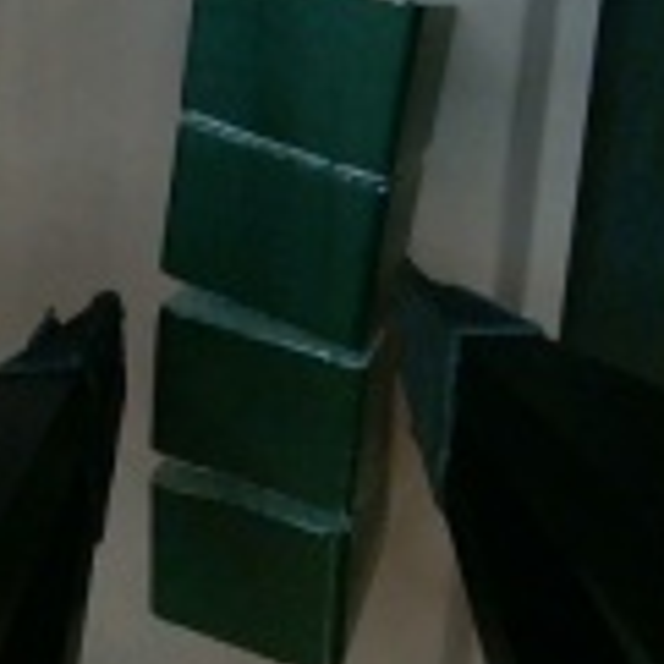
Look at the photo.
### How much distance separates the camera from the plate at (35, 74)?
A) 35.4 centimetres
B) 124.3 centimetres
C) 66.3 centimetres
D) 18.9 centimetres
D

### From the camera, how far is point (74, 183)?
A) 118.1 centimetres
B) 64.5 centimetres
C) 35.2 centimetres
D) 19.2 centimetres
D

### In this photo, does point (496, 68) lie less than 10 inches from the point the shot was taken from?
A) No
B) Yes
B

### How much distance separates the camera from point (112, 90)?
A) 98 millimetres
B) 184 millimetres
B

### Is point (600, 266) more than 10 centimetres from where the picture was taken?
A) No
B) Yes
B

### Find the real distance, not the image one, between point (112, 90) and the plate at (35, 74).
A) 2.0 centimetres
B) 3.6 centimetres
A

